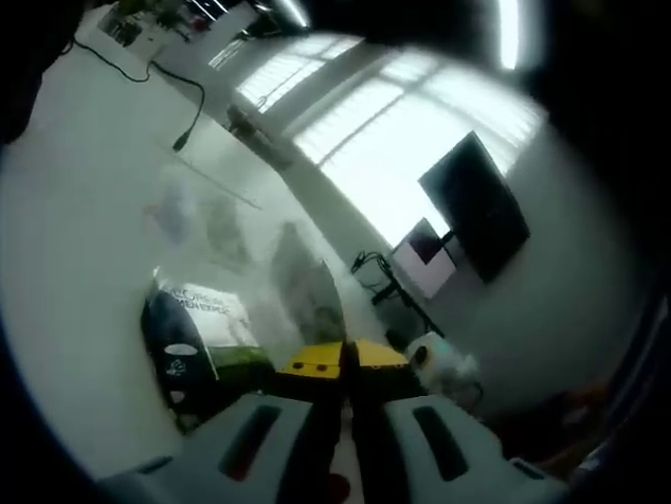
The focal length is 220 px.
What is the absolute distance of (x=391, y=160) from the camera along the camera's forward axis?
1.503 metres

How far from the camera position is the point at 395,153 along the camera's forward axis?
1.502m

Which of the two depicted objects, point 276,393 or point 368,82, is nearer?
point 276,393

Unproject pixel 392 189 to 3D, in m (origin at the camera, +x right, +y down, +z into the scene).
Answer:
(0.386, -0.430, 1.455)

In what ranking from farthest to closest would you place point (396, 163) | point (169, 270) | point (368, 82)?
point (368, 82), point (396, 163), point (169, 270)

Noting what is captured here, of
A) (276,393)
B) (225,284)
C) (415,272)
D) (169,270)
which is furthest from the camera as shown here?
(415,272)

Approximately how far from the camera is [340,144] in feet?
5.709

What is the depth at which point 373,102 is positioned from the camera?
1701 millimetres

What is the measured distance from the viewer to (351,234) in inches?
58.87

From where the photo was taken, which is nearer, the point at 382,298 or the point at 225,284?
the point at 225,284

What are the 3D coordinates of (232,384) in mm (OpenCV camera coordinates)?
(-79, 101, 135)

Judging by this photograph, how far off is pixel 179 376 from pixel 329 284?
0.121m

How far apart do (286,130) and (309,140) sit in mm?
307

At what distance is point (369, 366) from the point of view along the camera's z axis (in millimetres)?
82

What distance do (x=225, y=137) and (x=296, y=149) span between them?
1252mm

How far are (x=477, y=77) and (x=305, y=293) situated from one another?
2388 mm

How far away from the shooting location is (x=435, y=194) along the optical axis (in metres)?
0.788

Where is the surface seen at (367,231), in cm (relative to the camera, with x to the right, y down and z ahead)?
(21.1, -13.5, 145.4)

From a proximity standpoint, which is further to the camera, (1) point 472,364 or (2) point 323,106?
(2) point 323,106

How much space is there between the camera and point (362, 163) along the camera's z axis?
1606 millimetres

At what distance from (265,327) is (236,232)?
18.1cm

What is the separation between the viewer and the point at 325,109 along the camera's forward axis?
1.965m

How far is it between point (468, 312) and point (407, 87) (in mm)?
1926
